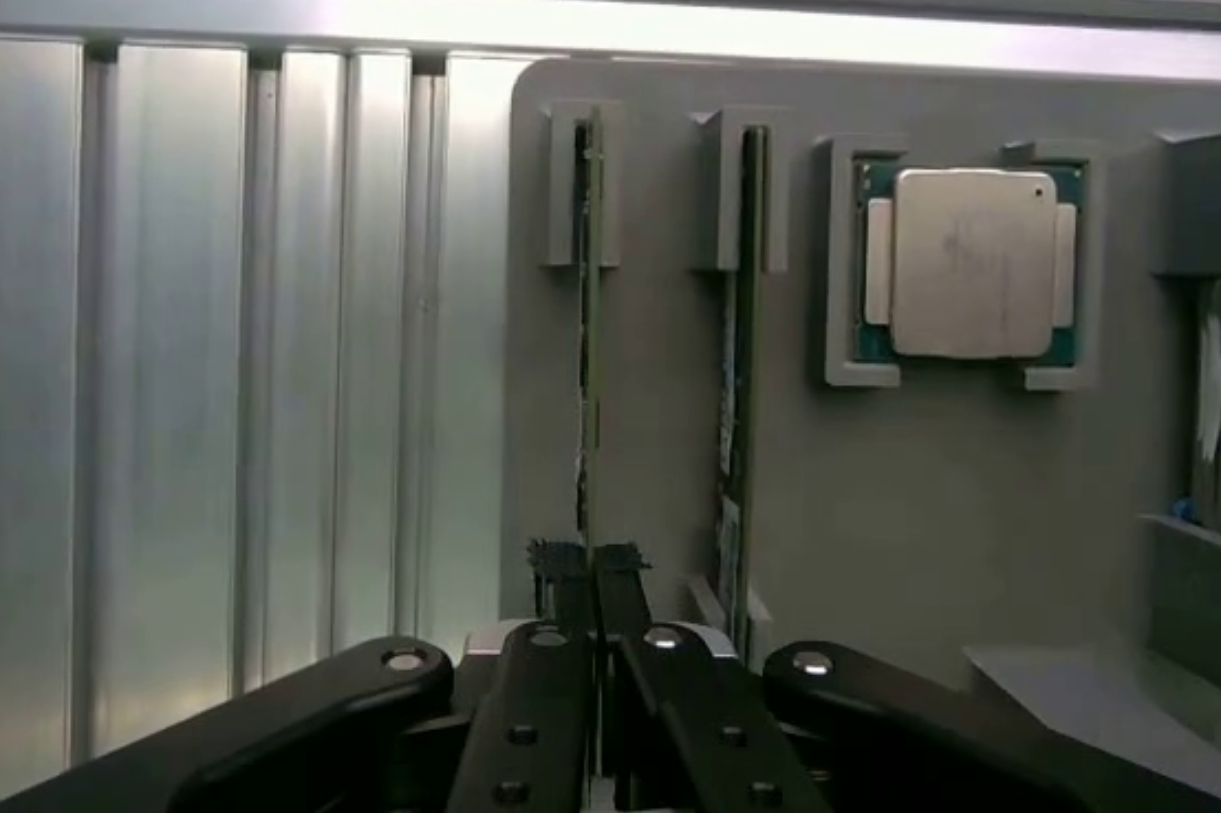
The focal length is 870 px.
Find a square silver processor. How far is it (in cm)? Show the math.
Location: (977, 228)
Edge pixels: (974, 170), (974, 358)
Size in pixels = 358 - 170 = 188 px
True size ~ 4.2 cm
Depth = focal length * true size / size in pixels = 870 * 4.2 / 188 = 19.4 cm
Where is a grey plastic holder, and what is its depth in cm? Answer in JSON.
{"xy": [565, 113], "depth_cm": 18.5}
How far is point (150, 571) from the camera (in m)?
0.21
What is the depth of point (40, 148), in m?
0.21
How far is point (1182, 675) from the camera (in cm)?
21.2
